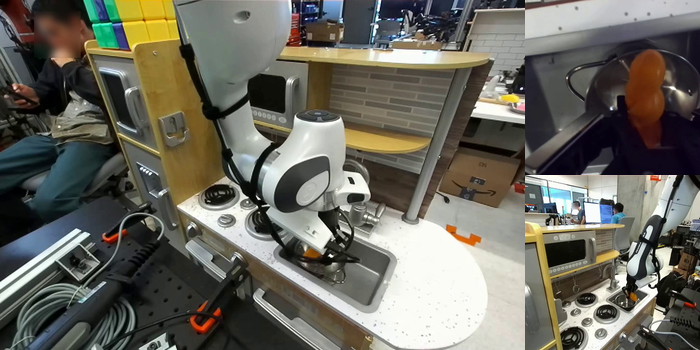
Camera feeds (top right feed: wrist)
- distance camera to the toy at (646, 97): 118 mm.
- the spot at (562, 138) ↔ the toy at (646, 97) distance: 58 mm.
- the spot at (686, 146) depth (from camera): 89 mm.
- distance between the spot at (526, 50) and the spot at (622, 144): 132 mm.
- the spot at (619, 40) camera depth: 162 mm.
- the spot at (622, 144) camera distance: 91 mm.
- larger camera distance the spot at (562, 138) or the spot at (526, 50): The spot at (526, 50).
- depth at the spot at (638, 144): 90 mm.
